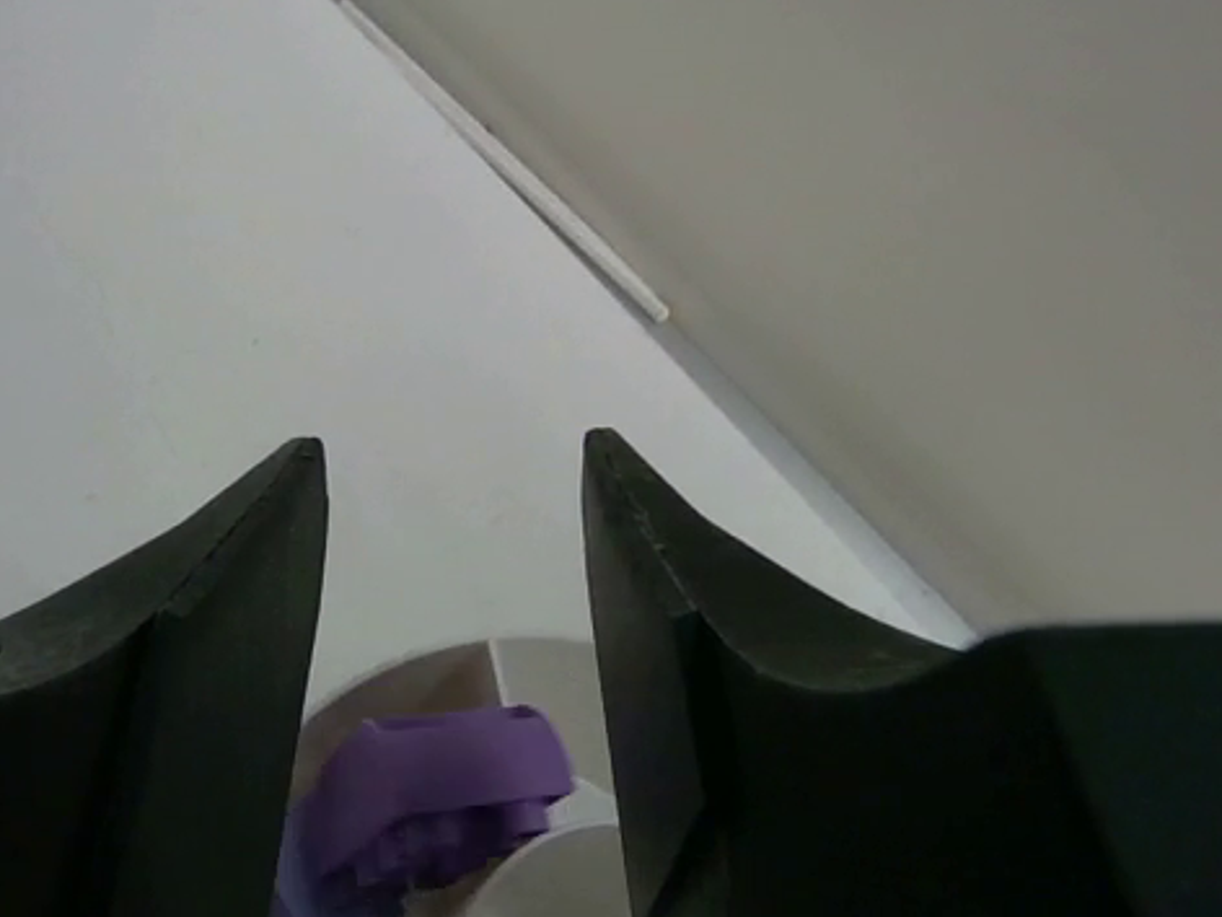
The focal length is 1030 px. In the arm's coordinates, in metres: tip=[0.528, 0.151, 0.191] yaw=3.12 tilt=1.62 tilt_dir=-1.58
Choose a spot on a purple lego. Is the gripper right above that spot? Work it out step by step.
Purple lego: at (438, 799)
Spot straight below the gripper: (283, 816)
Error right in the image ≈ 0.012 m
Error up in the image ≈ -0.031 m
Image right, in the arm's axes = (cos(yaw), sin(yaw)) = (cos(3.12), sin(3.12)) = (-1.000, 0.022)
Image up, in the arm's axes = (-sin(yaw), cos(yaw)) = (-0.022, -1.000)
Move = error right · image right + error up · image up = 0.012 · (-1.000, 0.022) + (-0.031) · (-0.022, -1.000) = (-0.011, 0.031) m
New position = tip + move = (0.528, 0.151) + (-0.011, 0.031) = (0.517, 0.182) m
Length of the move = √((-0.011)² + 0.031²) = 0.033 m
Lined up (within 0.02 m)? 0.033 ≥ 0.02, so no
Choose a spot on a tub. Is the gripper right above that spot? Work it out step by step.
Tub: at (397, 692)
Spot straight below the gripper: (283, 816)
Error right in the image ≈ 0.007 m
Error up in the image ≈ -0.008 m, after correcting for the viewing angle (in raw pixels, the point is above the landing spot)
Image right, in the arm's axes = (cos(yaw), sin(yaw)) = (cos(3.12), sin(3.12)) = (-1.000, 0.022)
Image up, in the arm's axes = (-sin(yaw), cos(yaw)) = (-0.022, -1.000)
Move = error right · image right + error up · image up = 0.007 · (-1.000, 0.022) + (-0.008) · (-0.022, -1.000) = (-0.007, 0.008) m
New position = tip + move = (0.528, 0.151) + (-0.007, 0.008) = (0.521, 0.159) m
Length of the move = √((-0.007)² + 0.008²) = 0.011 m
Lined up (within 0.02 m)? 0.011 < 0.02, so yes
